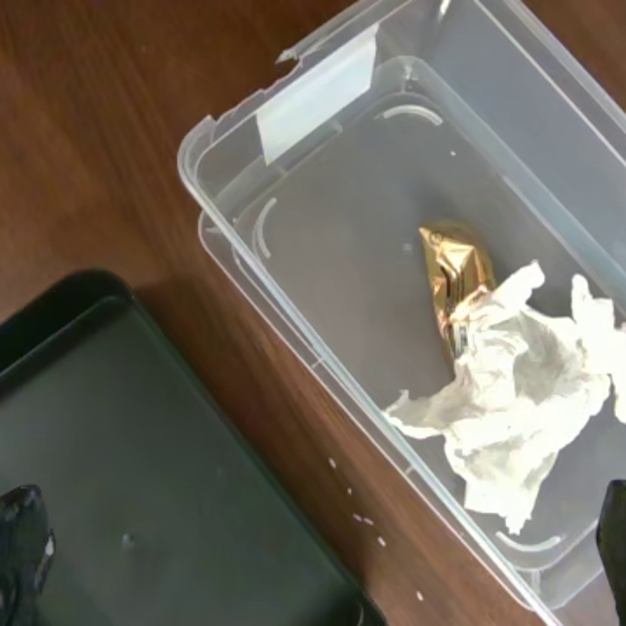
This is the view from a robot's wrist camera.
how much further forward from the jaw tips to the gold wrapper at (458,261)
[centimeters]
24.2 cm.

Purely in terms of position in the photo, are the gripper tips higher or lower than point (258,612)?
Higher.

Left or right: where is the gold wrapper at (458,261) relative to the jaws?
Right.

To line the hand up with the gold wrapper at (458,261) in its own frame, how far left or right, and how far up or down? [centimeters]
7.5 cm right / 4.6 cm down.

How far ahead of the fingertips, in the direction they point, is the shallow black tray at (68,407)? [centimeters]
20.6 cm.

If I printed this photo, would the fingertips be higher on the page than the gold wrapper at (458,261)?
No.

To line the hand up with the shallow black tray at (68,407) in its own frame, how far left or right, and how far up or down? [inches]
6.2 in left / 4.9 in down.

